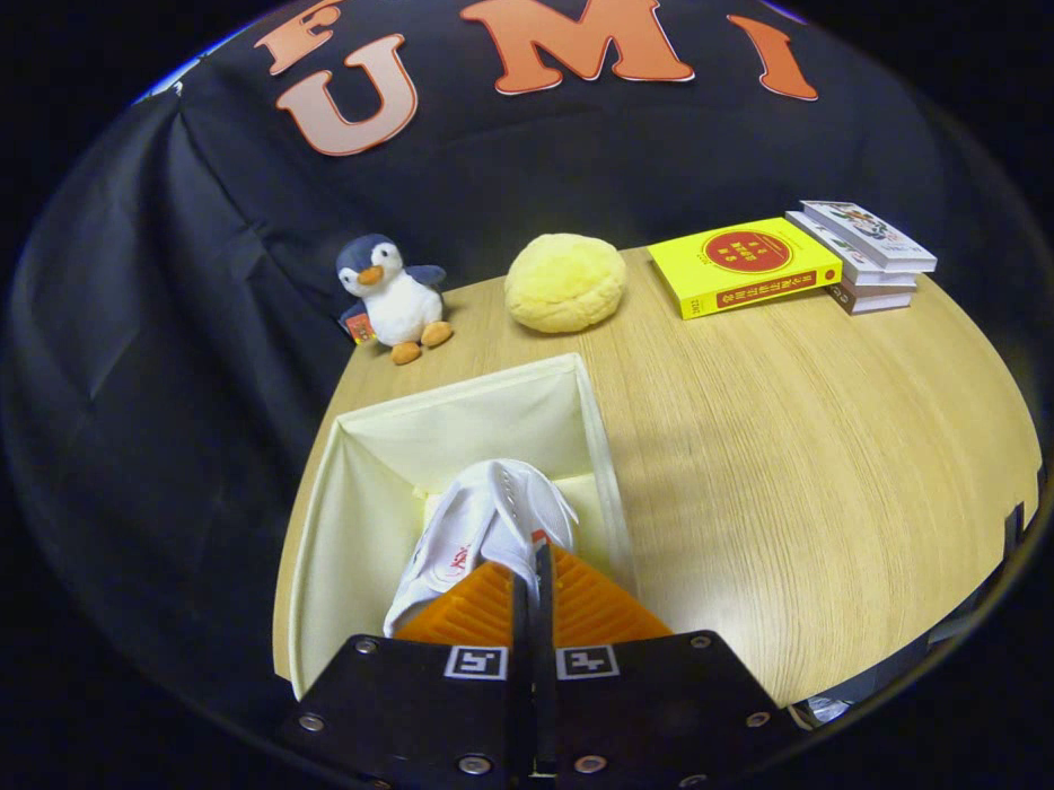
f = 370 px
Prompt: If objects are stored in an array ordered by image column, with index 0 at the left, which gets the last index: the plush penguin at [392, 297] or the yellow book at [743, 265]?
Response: the yellow book

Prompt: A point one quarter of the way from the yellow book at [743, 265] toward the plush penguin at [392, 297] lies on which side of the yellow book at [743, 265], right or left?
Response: left

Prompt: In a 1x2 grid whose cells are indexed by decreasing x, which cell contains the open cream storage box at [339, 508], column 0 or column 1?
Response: column 1

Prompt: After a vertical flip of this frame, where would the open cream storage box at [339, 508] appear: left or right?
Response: left

